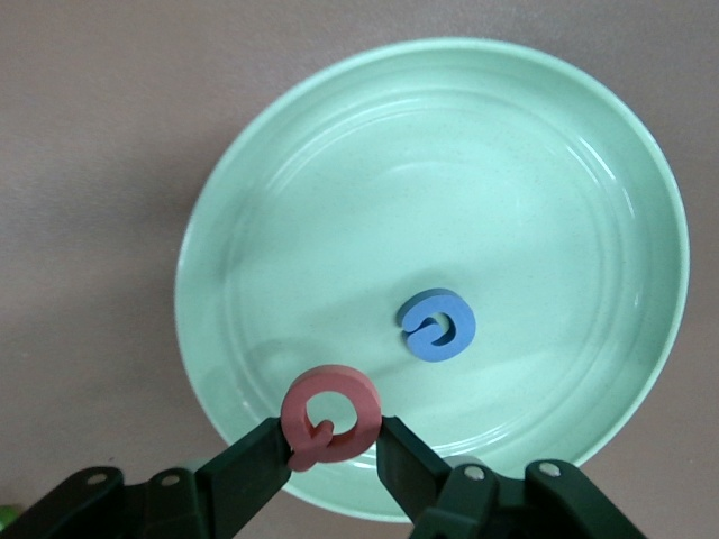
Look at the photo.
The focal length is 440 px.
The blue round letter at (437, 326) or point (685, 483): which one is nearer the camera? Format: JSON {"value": "blue round letter at (437, 326)"}
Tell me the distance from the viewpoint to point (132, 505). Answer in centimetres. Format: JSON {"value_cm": 10.0}
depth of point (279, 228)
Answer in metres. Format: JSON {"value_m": 0.173}
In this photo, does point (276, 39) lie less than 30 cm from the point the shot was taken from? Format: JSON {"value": true}
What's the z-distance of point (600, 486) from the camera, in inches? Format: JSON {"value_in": 9.1}
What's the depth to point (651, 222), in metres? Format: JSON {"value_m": 0.169}
